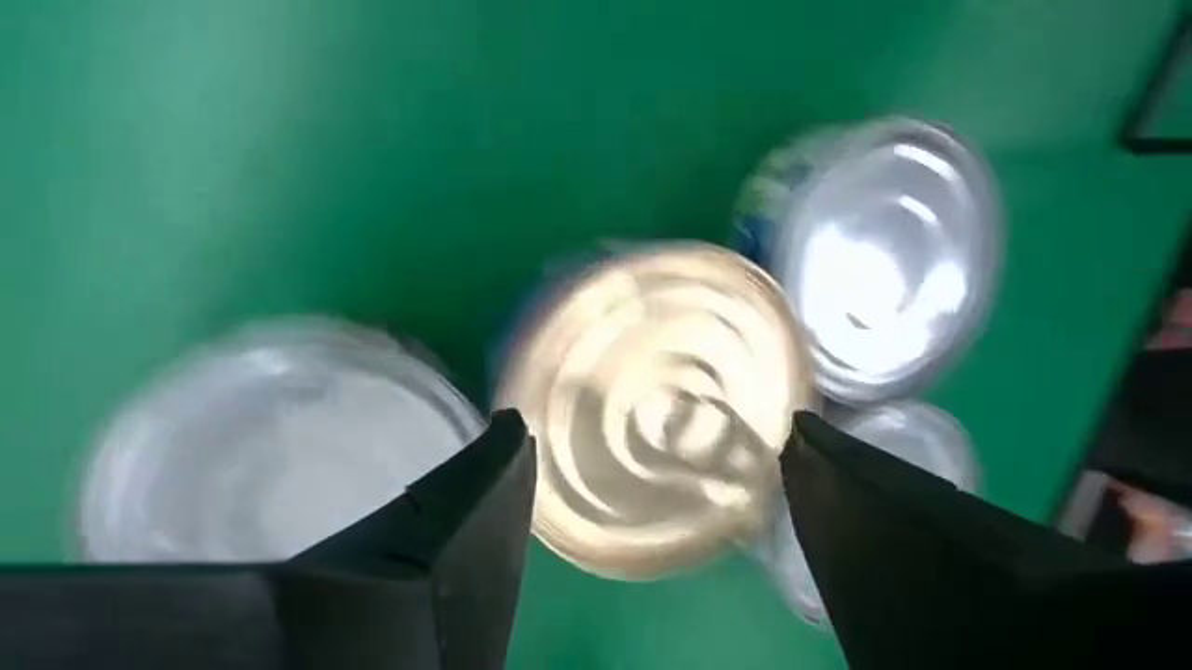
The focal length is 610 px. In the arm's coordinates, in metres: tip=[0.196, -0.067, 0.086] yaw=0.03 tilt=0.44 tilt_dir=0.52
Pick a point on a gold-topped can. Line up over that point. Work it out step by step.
Gold-topped can: pixel (650, 402)
Spot straight below the gripper: (615, 419)
Error right in the image ≈ 0.008 m
Error up in the image ≈ 0.003 m
Image right, in the arm's axes = (cos(yaw), sin(yaw)) = (cos(0.03), sin(0.03)) = (1.000, 0.030)
Image up, in the arm's axes = (-sin(yaw), cos(yaw)) = (-0.030, 1.000)
Move = error right × image right + error up × image up = 0.008 × (1.000, 0.030) + 0.003 × (-0.030, 1.000) = (0.008, 0.003) m
Target = tip + move = (0.196, -0.067) + (0.008, 0.003) = (0.204, -0.064) m
Length of the move = √(0.008² + 0.003²) = 0.009 m
Lined up already (within 0.02 m)? 0.009 < 0.02, so yes
